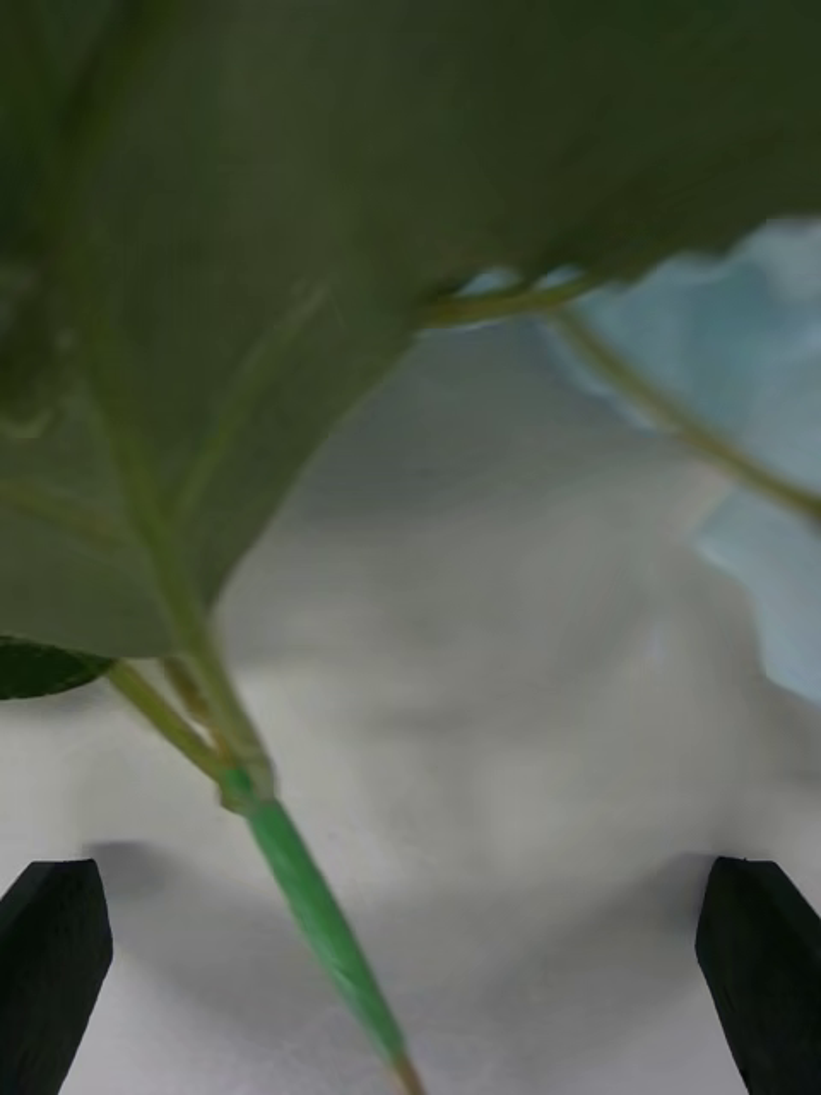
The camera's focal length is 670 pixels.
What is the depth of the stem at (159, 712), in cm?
10.0
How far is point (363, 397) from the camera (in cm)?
8.5
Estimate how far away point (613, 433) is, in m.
0.088
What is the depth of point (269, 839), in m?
0.106
